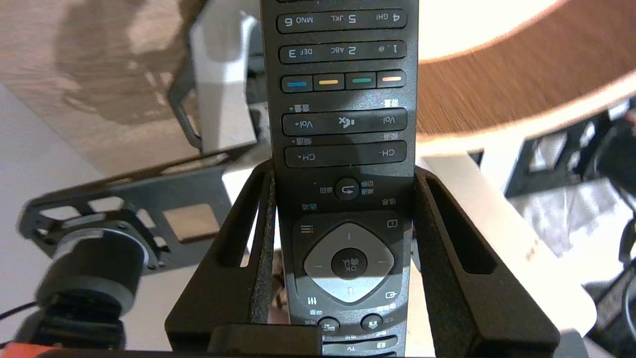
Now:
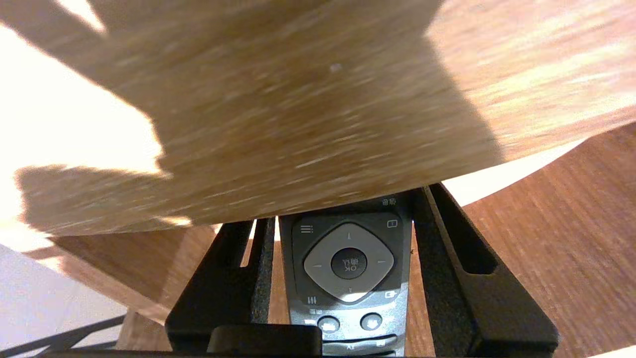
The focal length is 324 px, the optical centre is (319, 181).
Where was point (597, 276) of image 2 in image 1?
[593, 56]
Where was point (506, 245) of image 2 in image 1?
[531, 54]
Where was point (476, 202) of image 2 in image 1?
[508, 34]
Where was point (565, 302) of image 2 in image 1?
[573, 74]
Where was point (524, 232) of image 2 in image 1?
[544, 44]
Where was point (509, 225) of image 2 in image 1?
[533, 43]
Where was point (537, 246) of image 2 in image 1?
[554, 50]
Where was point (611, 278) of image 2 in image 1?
[602, 54]
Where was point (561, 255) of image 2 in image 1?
[570, 51]
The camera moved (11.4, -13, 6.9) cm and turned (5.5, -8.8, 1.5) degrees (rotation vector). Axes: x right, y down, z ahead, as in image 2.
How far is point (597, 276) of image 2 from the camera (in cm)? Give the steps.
Match in image 1: (593, 56)
Lens distortion: small
Without the rotation = (593, 56) rotated by (-5.5, 8.8, -1.5) degrees = (675, 65)
Disparity in y = 65 - 276 = -211 px
Pixels from centre = 65 - 181 = -116 px
Depth = (focal length · move down - pixels from centre · move ahead) / disparity = (324 · (-13) - (-116) · 6.9) / (-211) = (-4212 - (-800.4)) / (-211) = -3411.6 / (-211) = 16.2 cm
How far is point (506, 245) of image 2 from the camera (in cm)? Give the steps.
Match in image 1: (531, 54)
Lens distortion: small
Without the rotation = (531, 54) rotated by (-5.5, 8.8, -1.5) degrees = (597, 69)
Disparity in y = 69 - 245 = -176 px
Pixels from centre = 69 - 181 = -112 px
Depth = (focal length · move down - pixels from centre · move ahead) / disparity = (324 · (-13) - (-112) · 6.9) / (-176) = (-4212 - (-772.8)) / (-176) = -3439.2 / (-176) = 19.5 cm
